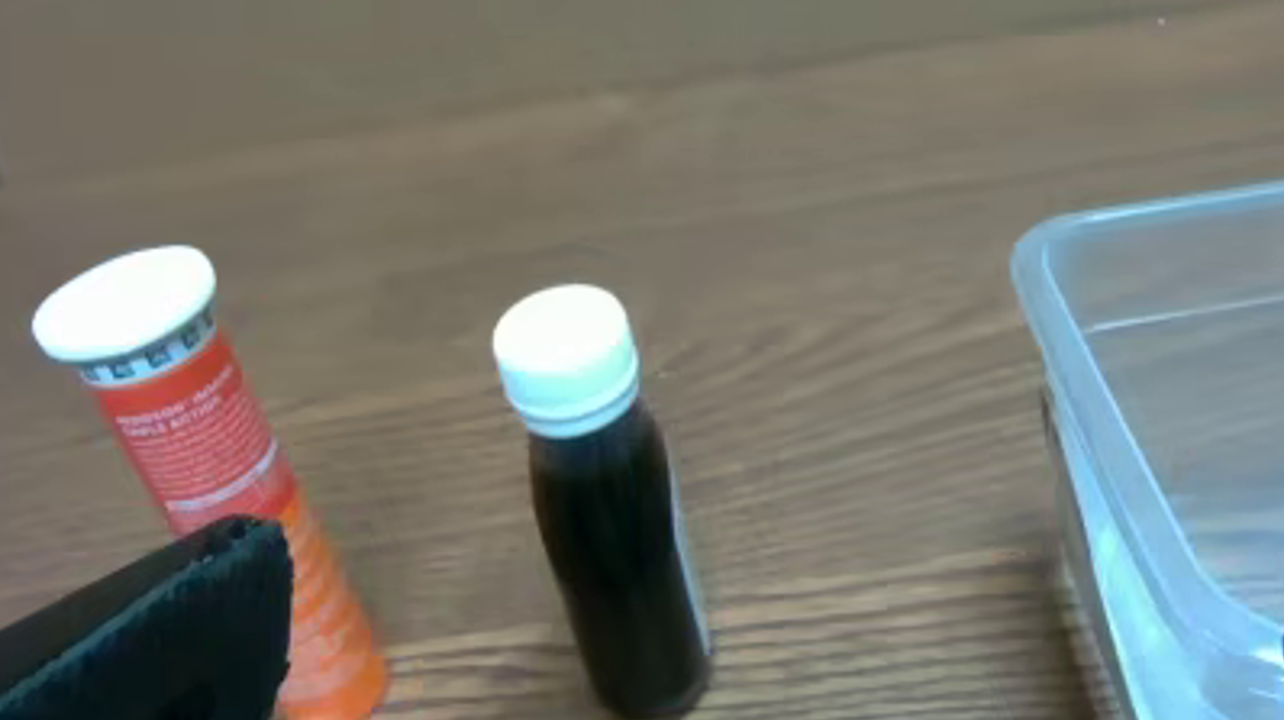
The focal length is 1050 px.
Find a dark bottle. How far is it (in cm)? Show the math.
Pixel: (617, 544)
Edge pixels: (536, 523), (677, 487)
Size in the image = sqrt((677 - 536)^2 + (523 - 487)^2) = 146 px
True size: about 3.3 cm
Distance = focal length * true size / size in the image = 1050 * 3.3 / 146 = 23.7 cm
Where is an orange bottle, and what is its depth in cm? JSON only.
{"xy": [204, 463], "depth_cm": 22.4}
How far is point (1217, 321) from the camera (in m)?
0.270
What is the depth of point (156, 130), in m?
0.612
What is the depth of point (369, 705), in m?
0.277
